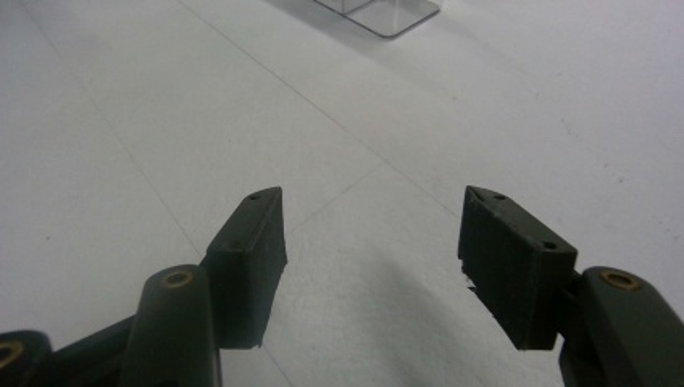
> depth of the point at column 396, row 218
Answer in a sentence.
The point at column 396, row 218 sits 0.155 m from the camera.
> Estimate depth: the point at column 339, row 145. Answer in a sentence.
The range from the camera to the point at column 339, row 145 is 0.180 m.
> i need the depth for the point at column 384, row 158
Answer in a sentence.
Measured from the camera, the point at column 384, row 158 is 0.173 m away.
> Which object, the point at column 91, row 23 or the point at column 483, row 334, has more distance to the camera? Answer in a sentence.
Checking the point at column 91, row 23 against the point at column 483, row 334, the farther from the camera turns out to be the point at column 91, row 23.
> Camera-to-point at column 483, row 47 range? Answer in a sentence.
Measured from the camera, the point at column 483, row 47 is 0.223 m away.
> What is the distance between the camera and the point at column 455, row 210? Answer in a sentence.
The range from the camera to the point at column 455, row 210 is 0.156 m.
